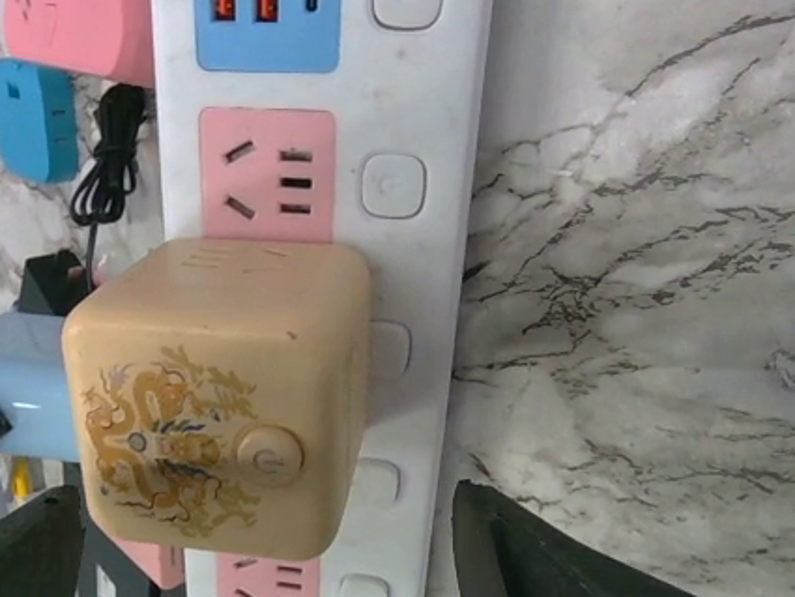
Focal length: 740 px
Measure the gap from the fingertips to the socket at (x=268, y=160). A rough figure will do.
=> 83mm
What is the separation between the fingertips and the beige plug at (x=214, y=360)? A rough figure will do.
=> 32mm
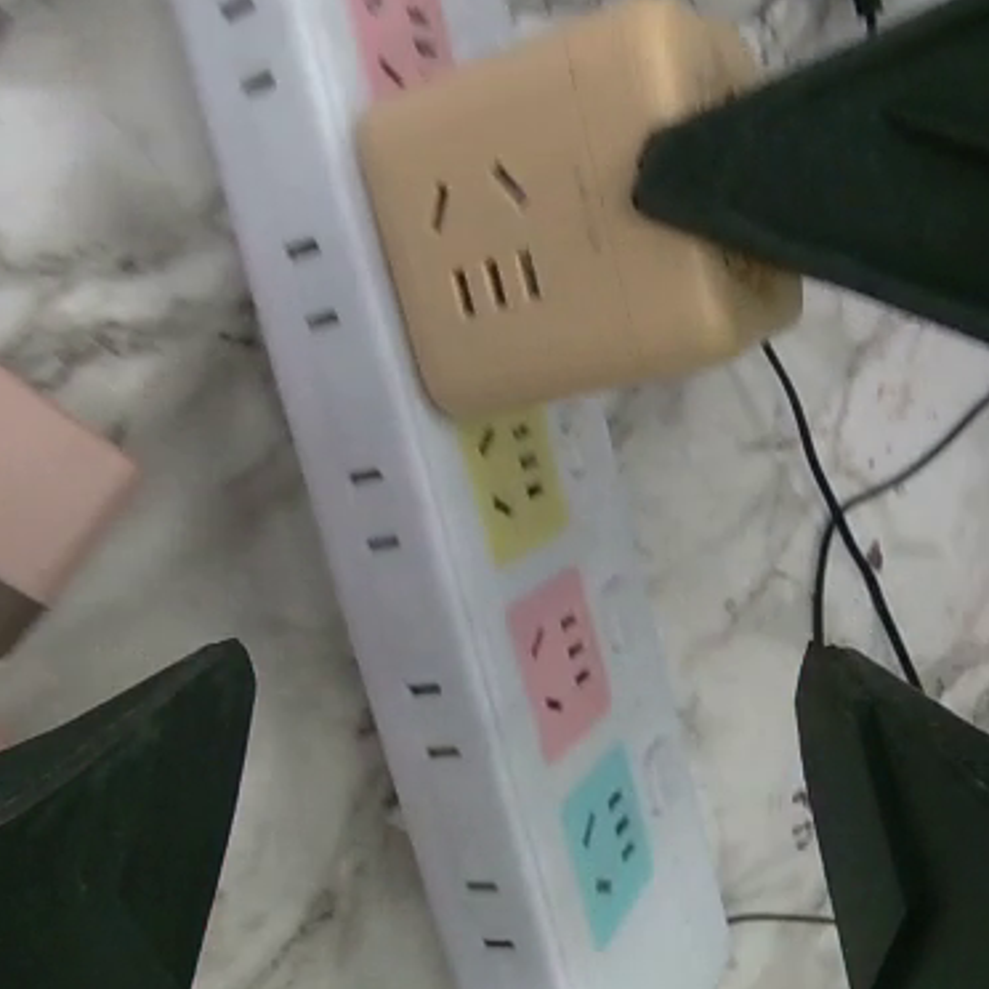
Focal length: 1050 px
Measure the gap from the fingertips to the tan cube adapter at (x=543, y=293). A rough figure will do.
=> 60mm
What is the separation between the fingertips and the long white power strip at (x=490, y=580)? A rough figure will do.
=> 48mm
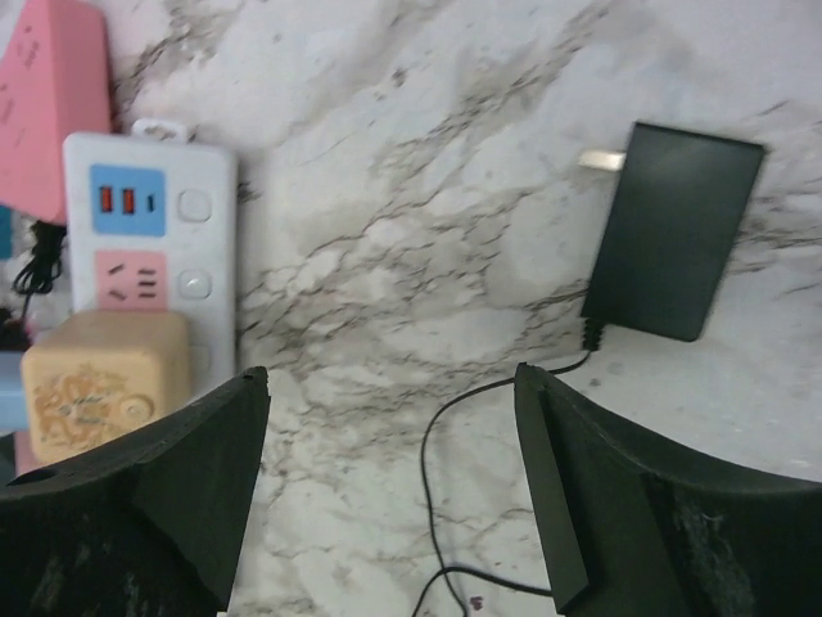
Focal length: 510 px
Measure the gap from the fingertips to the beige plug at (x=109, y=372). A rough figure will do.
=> 141mm
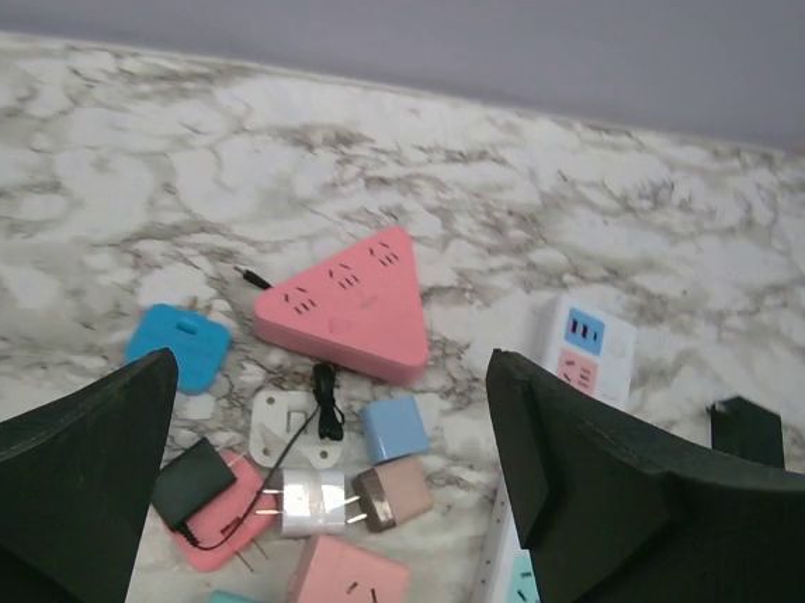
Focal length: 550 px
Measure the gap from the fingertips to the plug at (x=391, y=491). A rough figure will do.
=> 258mm
